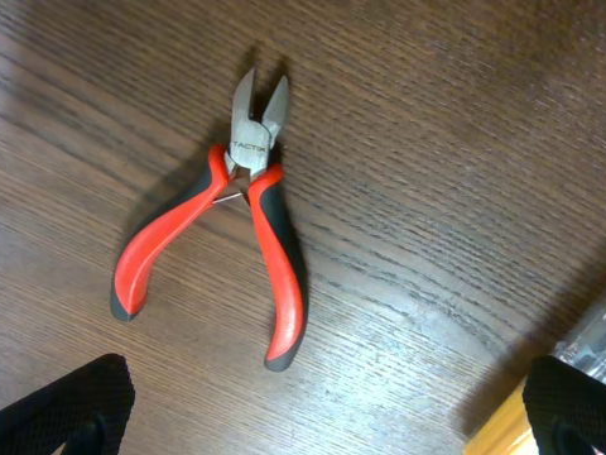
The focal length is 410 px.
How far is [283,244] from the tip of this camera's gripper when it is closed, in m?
0.055

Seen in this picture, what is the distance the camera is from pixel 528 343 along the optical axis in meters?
0.154

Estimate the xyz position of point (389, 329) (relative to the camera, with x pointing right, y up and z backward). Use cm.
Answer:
(3.4, -4.0, -16.1)

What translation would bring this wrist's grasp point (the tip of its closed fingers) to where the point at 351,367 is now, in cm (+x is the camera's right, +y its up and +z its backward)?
(1.5, -2.4, -7.7)

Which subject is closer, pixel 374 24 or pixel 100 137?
pixel 374 24

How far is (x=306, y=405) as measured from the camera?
7.25 inches

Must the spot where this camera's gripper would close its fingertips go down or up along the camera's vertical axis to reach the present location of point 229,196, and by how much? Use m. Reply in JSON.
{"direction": "up", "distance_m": 0.045}

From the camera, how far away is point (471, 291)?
149 millimetres

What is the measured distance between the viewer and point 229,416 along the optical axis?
0.637 feet

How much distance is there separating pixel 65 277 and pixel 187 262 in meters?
0.056

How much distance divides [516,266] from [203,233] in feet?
0.376

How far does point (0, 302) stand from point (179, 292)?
0.085m

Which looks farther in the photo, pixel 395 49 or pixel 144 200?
pixel 144 200

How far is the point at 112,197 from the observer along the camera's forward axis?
0.155m

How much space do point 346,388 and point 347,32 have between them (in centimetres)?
14.0

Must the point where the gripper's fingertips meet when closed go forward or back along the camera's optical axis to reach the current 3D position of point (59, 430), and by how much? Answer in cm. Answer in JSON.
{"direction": "back", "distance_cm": 2.1}

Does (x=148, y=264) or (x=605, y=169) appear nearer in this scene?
(x=605, y=169)

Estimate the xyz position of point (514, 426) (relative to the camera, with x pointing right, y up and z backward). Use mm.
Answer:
(82, -77, -153)

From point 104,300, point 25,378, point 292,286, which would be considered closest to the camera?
point 292,286

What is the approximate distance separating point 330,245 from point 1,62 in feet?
0.415

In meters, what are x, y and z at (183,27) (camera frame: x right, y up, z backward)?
(-0.036, 0.061, -0.127)

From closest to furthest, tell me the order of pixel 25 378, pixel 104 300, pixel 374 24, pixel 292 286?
pixel 374 24 < pixel 292 286 < pixel 104 300 < pixel 25 378

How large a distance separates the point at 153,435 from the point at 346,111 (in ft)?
0.601

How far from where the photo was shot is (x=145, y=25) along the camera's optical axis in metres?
0.129

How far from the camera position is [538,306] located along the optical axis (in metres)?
0.147

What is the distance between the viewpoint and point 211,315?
0.171 metres

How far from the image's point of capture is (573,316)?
0.481ft
